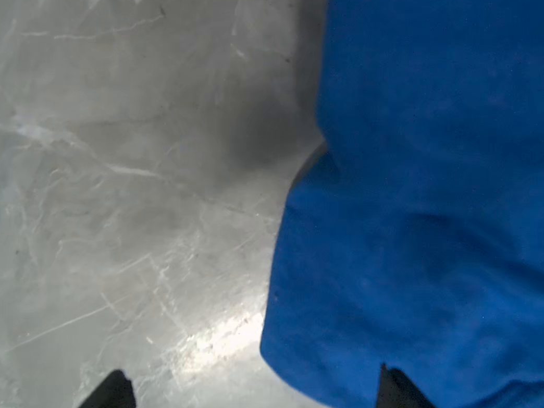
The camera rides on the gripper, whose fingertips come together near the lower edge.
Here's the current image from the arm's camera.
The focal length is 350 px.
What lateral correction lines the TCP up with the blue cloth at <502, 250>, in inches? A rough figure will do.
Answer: Right by 3 in
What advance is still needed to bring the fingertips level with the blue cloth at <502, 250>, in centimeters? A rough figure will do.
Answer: 4 cm
